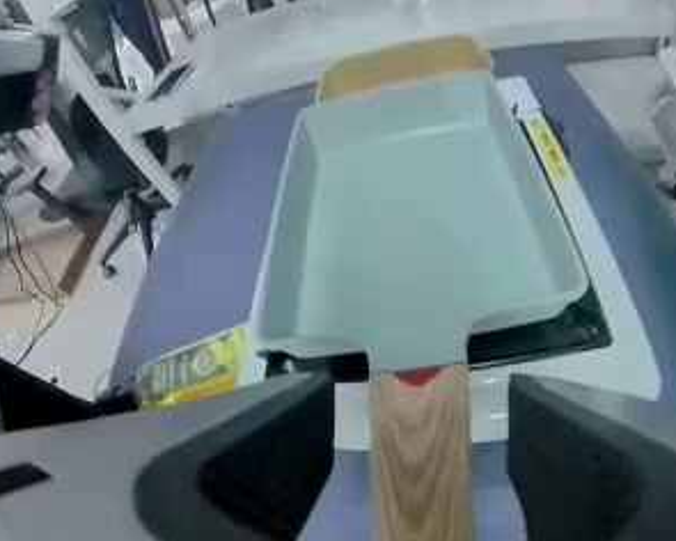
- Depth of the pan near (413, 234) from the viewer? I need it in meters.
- 0.22 meters
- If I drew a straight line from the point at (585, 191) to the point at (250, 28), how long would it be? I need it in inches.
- 43 inches
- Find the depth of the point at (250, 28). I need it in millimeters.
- 942 millimeters
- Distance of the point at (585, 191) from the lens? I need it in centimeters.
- 28 centimeters
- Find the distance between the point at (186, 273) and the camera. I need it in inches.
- 16 inches
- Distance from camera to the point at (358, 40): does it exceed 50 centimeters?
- yes
